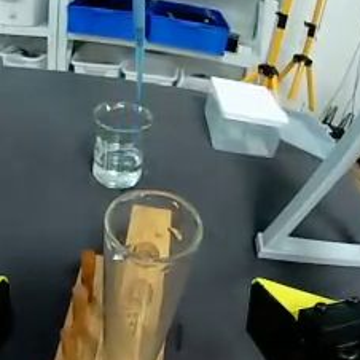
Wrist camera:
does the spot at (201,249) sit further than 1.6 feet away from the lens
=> No
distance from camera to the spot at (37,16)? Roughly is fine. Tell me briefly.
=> It's roughly 5 feet from the lens.
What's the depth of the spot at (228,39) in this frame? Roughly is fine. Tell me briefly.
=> Around 6 feet.
